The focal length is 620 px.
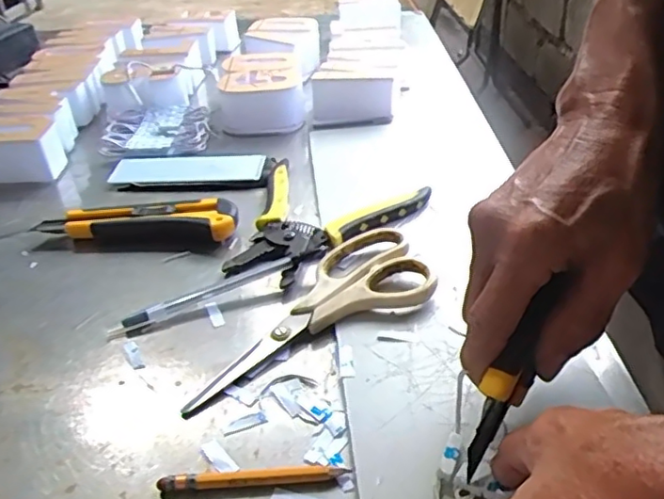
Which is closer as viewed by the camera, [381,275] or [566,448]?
[566,448]

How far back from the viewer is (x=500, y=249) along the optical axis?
0.279m

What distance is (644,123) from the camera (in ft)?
0.934

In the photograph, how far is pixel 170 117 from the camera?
64.0 centimetres

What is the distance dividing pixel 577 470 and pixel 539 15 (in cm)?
233.8

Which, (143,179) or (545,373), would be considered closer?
(545,373)

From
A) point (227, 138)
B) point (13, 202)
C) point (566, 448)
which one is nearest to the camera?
point (566, 448)

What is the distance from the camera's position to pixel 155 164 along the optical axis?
56.9cm

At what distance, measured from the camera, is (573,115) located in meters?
0.311

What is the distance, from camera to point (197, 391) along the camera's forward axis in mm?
354

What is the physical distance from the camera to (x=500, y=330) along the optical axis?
285 millimetres

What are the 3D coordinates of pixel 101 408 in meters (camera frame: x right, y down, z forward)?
(-0.128, 0.088, 0.344)

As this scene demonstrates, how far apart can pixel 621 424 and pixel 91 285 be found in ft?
1.166

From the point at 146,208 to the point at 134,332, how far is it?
11.9cm

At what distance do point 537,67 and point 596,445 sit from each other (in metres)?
2.453

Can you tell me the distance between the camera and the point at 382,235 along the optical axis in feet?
1.462

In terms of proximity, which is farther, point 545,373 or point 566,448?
point 545,373

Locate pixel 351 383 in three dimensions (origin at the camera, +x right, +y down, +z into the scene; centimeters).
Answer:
(1.1, 7.5, 34.9)

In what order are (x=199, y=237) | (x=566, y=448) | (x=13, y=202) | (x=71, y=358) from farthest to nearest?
(x=13, y=202) > (x=199, y=237) > (x=71, y=358) > (x=566, y=448)

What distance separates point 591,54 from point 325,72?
367 millimetres

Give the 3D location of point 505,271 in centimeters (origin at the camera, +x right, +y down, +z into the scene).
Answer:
(7.7, 1.0, 27.4)

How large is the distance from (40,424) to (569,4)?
2181mm

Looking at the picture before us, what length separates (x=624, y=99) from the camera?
0.289 meters
